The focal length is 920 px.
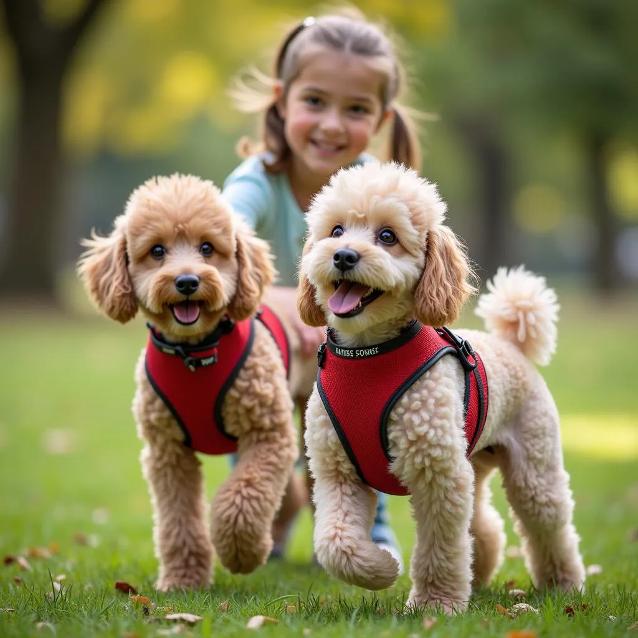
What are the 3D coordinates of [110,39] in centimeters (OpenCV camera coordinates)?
(-580, -778, 2550)

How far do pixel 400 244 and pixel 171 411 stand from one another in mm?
1430

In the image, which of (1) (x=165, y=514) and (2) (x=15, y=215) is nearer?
(1) (x=165, y=514)

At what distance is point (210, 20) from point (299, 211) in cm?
1941

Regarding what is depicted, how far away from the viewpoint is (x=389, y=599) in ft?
12.6

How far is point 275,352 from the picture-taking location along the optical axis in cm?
449

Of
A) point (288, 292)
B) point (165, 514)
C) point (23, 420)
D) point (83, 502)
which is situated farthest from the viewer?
point (23, 420)

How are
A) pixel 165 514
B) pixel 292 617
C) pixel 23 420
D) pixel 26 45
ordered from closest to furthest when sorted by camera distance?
pixel 292 617
pixel 165 514
pixel 23 420
pixel 26 45

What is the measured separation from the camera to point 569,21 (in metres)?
23.2

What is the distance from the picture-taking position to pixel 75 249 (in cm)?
5378

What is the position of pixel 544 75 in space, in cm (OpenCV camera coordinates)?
(576, -622, 2342)

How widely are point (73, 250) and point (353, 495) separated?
171ft

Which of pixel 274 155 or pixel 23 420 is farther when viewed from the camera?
pixel 23 420

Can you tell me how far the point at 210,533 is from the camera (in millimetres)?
4188

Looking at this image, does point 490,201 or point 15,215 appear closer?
point 15,215

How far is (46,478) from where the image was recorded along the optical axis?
7391 millimetres

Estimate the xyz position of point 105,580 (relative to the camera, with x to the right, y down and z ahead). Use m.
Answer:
(-1.01, 1.24, 4.34)

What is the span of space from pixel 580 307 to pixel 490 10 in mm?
8284

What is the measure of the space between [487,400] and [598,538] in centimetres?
224

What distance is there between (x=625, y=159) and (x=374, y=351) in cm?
3154

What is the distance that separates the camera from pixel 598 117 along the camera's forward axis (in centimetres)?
2386

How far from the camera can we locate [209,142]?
145 feet

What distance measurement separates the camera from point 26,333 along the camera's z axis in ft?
54.2
